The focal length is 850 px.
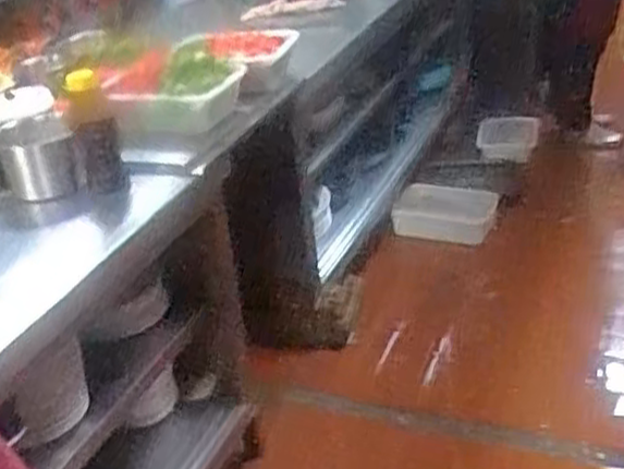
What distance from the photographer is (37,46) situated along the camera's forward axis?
1.974 m

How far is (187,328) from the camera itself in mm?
1519

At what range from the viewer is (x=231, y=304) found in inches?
58.92

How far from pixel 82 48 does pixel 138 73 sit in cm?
45.7

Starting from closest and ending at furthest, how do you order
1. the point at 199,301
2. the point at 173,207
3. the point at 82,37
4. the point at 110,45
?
the point at 173,207 → the point at 199,301 → the point at 110,45 → the point at 82,37

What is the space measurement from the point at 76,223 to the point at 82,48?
2.795 feet

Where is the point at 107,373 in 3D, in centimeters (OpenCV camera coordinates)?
(-39.0, 26.5, 161.1)

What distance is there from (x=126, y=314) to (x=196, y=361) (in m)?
0.158

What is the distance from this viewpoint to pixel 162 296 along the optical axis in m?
1.481

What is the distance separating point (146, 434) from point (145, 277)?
371mm

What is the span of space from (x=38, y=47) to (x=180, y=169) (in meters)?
0.772

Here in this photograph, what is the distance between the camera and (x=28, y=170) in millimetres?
1433

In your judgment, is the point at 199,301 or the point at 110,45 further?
the point at 110,45

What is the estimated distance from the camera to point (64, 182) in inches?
55.44

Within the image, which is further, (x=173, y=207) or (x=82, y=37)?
(x=82, y=37)

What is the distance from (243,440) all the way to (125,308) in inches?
16.74

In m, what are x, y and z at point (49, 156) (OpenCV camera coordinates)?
(-0.444, -0.132, 1.426)

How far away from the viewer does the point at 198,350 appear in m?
1.566

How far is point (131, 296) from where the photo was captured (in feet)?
4.963

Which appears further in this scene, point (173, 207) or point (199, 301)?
point (199, 301)

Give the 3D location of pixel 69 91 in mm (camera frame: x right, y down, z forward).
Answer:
(-439, -259, 1525)

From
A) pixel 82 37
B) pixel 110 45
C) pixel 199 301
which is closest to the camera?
pixel 199 301

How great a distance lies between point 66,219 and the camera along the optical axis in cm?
141.1
